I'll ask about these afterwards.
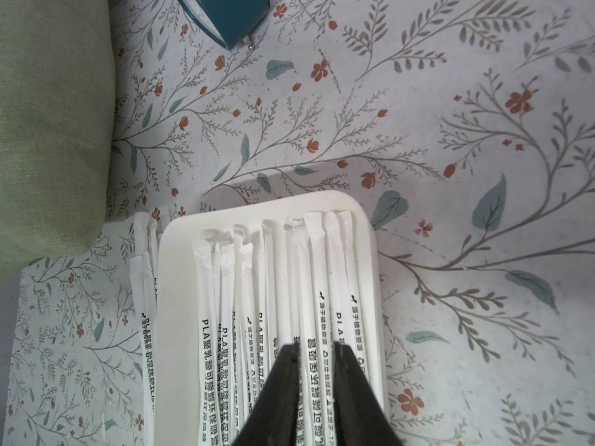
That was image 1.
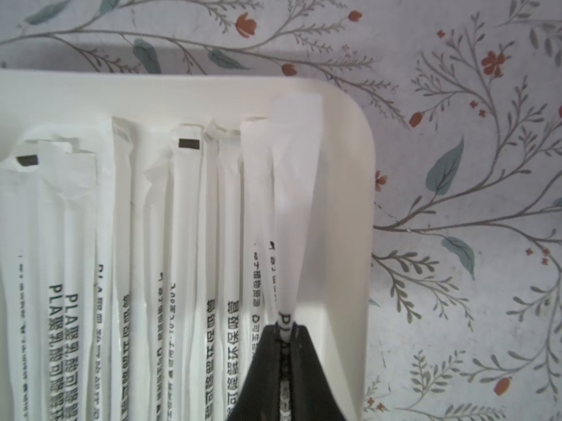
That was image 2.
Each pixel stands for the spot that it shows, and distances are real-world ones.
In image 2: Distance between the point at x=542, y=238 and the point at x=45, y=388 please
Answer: approx 28.0 cm
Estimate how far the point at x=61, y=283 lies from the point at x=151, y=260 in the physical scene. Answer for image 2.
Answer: Around 4.4 cm, point to point.
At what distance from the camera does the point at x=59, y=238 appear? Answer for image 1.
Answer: It's roughly 23.5 cm from the lens.
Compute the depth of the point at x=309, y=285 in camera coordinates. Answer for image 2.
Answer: 13.1 cm.
